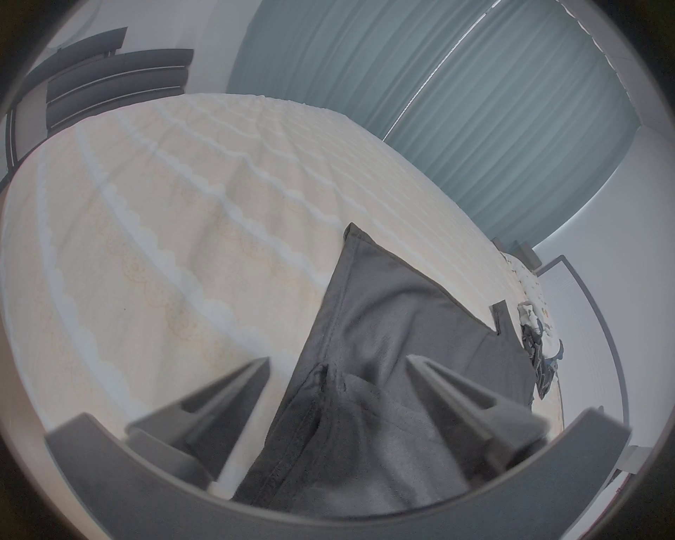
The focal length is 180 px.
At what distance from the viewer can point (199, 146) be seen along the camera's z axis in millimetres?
175

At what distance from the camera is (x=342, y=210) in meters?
0.243

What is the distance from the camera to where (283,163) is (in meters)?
0.239

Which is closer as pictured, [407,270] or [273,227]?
[273,227]

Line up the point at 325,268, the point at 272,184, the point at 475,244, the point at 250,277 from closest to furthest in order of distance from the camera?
the point at 250,277 → the point at 325,268 → the point at 272,184 → the point at 475,244

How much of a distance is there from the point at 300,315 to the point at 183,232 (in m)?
0.113

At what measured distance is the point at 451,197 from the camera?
4.318 ft

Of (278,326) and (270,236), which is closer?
(278,326)

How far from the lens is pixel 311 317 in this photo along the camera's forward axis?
0.450 ft

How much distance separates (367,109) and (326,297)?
1565 mm

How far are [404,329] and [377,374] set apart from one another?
0.057m

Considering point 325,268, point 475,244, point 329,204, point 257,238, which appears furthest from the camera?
point 475,244

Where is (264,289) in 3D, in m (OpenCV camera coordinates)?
(-0.054, 0.015, 0.131)

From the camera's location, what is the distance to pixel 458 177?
1.190 meters

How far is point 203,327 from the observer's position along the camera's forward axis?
9.4cm

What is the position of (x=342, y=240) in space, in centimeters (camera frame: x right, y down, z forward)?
(0.7, -3.3, 20.6)

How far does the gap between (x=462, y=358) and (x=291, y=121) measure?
0.615 meters

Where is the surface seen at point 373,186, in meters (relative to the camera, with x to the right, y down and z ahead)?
(0.080, -0.179, 0.368)

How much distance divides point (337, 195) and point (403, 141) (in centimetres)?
135.5

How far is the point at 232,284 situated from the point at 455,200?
1718 mm

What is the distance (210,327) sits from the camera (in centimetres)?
9.7

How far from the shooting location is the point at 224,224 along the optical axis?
139mm
